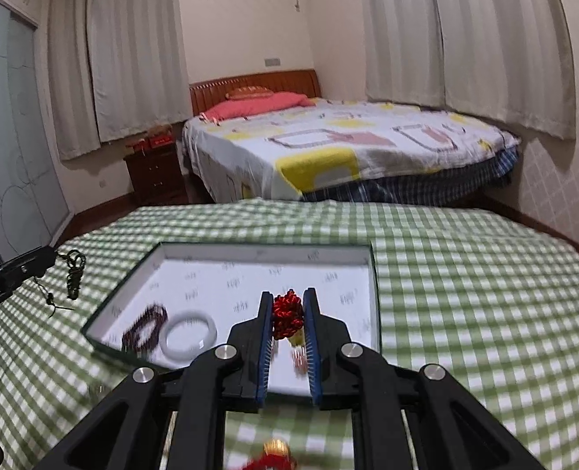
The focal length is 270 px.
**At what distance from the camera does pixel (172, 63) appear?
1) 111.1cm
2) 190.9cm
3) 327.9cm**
2

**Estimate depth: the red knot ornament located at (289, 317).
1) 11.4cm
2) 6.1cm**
1

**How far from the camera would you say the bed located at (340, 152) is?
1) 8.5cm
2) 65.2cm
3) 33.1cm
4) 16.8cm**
2

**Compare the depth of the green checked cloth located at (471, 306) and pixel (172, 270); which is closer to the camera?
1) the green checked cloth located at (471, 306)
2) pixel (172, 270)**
1

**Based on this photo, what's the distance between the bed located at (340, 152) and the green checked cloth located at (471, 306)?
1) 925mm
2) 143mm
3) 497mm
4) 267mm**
3

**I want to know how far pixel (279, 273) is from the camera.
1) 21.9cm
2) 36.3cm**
2

